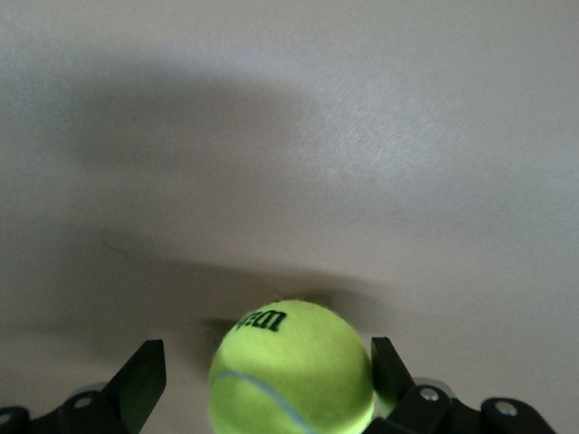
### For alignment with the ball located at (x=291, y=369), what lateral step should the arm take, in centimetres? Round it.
right 1

